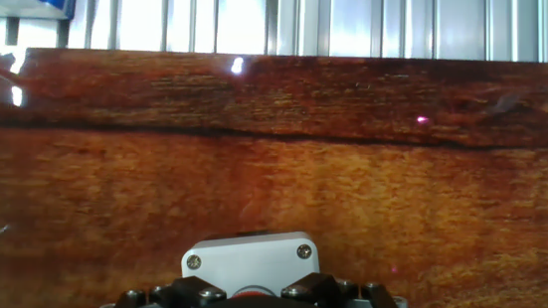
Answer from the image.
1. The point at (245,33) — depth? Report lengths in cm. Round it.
approximately 34 cm
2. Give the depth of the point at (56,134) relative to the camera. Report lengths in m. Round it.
approximately 0.33 m
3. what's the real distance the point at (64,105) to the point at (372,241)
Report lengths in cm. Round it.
approximately 25 cm
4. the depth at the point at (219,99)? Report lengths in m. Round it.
approximately 0.34 m
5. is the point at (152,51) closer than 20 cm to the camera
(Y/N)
N
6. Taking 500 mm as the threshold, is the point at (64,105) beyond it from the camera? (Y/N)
N
